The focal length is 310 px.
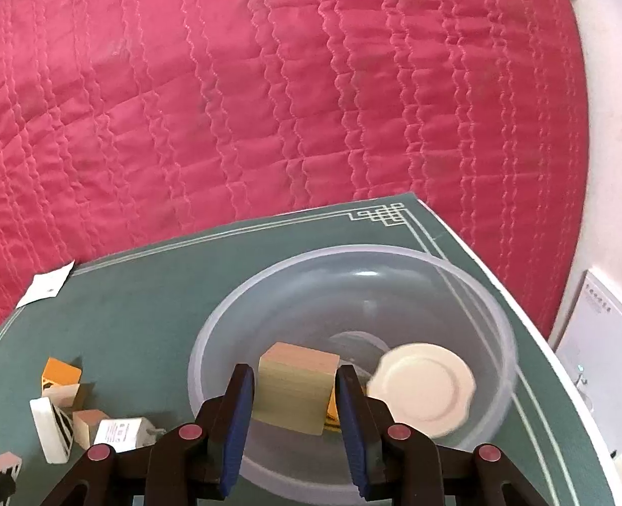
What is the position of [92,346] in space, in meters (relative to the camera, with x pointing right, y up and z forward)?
(-0.246, -0.098, 0.274)

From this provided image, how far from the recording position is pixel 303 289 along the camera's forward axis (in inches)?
11.04

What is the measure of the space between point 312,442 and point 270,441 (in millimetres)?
26

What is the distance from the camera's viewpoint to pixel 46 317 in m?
0.35

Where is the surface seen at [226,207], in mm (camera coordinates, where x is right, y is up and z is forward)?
(-137, 75, 490)

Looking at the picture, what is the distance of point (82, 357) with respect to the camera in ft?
0.85

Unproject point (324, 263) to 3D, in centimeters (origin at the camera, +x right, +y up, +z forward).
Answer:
(1.2, -1.0, 28.6)

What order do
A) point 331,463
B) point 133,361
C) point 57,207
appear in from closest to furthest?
point 331,463, point 133,361, point 57,207

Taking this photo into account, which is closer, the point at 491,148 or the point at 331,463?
the point at 331,463

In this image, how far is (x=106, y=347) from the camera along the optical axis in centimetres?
26.9

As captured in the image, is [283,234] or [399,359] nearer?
[399,359]

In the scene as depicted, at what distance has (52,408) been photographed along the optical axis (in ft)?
0.52

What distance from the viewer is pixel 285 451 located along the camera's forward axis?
6.20 inches

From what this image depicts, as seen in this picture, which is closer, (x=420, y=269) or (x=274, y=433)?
(x=274, y=433)

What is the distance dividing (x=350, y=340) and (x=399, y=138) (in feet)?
1.18

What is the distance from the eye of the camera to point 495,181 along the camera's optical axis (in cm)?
48.9

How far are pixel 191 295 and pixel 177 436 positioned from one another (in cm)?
28.2

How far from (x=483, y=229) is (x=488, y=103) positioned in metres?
0.24

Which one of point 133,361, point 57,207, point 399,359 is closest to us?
point 399,359

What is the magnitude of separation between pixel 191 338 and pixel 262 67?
38.2 cm

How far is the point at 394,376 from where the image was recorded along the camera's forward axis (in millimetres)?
172

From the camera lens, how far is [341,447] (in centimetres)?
15.8

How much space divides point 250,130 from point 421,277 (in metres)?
0.34
